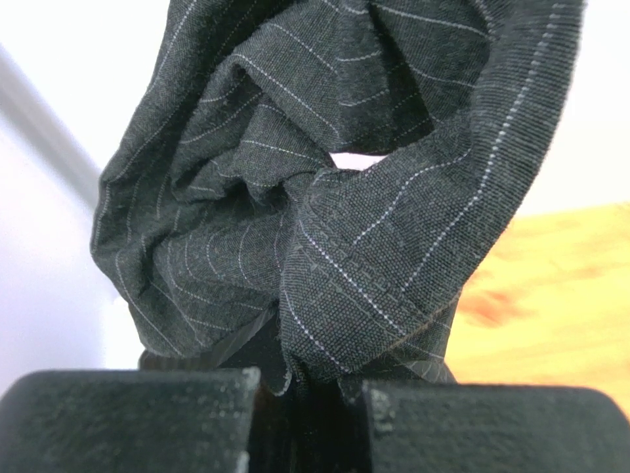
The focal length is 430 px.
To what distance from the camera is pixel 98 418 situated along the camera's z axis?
31mm

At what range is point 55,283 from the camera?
1.676 ft

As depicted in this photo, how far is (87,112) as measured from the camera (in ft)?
1.485

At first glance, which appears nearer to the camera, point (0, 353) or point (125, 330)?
point (0, 353)

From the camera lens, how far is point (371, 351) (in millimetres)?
79

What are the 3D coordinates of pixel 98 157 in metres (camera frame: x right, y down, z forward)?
(-0.258, -0.093, 0.508)

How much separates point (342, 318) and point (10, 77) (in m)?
0.471

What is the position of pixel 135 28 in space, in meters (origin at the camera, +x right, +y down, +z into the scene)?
(-0.162, -0.187, 0.383)

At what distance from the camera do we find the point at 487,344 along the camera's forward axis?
1.989ft

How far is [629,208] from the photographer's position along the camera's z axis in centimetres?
70.2

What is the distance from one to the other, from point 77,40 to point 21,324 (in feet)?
0.982

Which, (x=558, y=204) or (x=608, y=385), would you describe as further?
(x=558, y=204)

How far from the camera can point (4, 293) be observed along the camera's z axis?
0.438 meters

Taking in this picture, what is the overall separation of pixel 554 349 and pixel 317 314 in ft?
2.074

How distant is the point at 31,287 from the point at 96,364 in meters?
0.156

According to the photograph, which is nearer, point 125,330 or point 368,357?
point 368,357

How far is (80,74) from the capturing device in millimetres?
415

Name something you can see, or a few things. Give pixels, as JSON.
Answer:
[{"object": "striped cloth", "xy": [336, 196]}]
